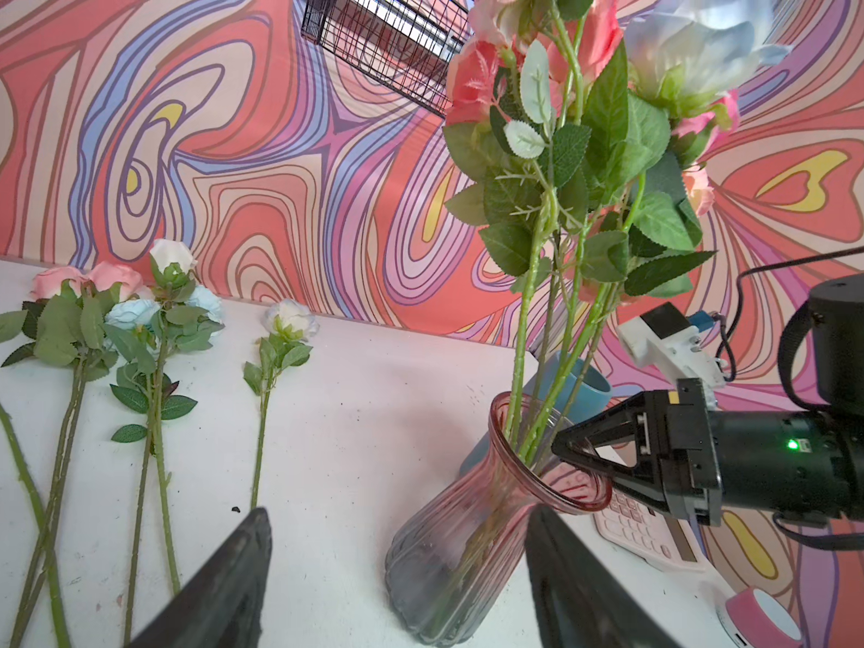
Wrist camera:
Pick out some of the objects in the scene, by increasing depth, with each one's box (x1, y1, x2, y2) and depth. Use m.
1. light blue artificial rose: [625, 0, 790, 113]; 0.222 m
2. pink artificial rose: [547, 0, 624, 85]; 0.226 m
3. pink artificial rose: [673, 89, 740, 159]; 0.254 m
4. pink artificial rose: [446, 38, 501, 125]; 0.270 m
5. pink artificial rose: [683, 167, 714, 216]; 0.294 m
6. light blue artificial rose: [105, 299, 160, 330]; 0.414 m
7. pink artificial rose: [30, 266, 86, 300]; 0.421 m
8. pink artificial rose: [87, 262, 143, 302]; 0.467 m
9. white artificial rose: [150, 239, 197, 274]; 0.477 m
10. light blue artificial rose: [185, 284, 223, 324]; 0.487 m
11. black wire basket: [302, 0, 470, 117]; 0.538 m
12. pink calculator: [594, 492, 710, 571]; 0.541 m
13. white artificial rose: [264, 299, 319, 341]; 0.564 m

